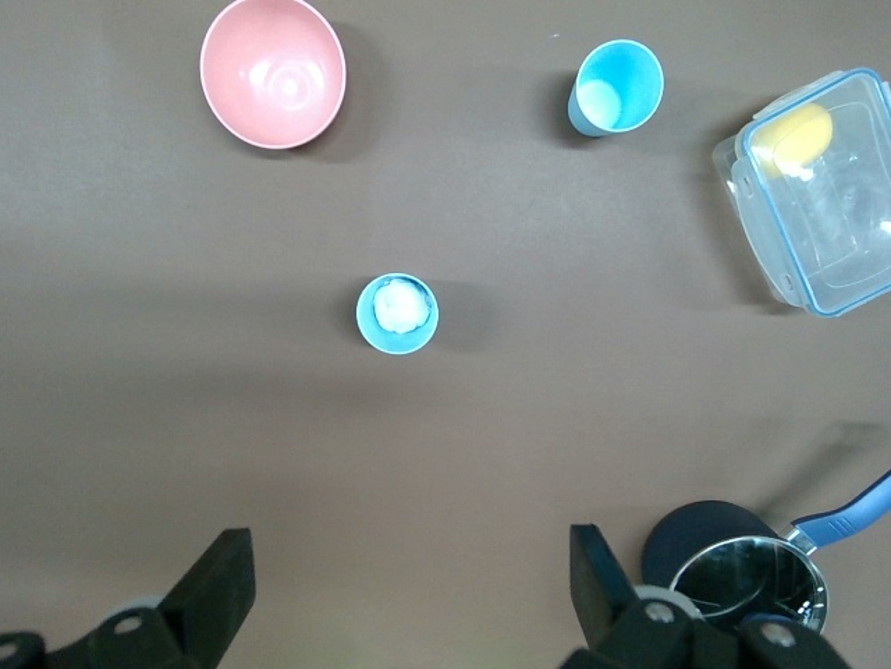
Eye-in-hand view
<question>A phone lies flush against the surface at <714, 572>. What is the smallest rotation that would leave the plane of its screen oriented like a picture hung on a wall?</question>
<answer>74 degrees.</answer>
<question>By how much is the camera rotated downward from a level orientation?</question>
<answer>80 degrees.</answer>
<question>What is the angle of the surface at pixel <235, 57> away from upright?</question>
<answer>46 degrees.</answer>
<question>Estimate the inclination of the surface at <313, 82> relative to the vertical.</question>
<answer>76 degrees.</answer>
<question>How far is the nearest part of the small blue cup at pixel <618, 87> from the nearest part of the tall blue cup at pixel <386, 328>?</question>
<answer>21.1 cm.</answer>
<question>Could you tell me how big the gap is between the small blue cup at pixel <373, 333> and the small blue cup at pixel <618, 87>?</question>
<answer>21.1 cm.</answer>
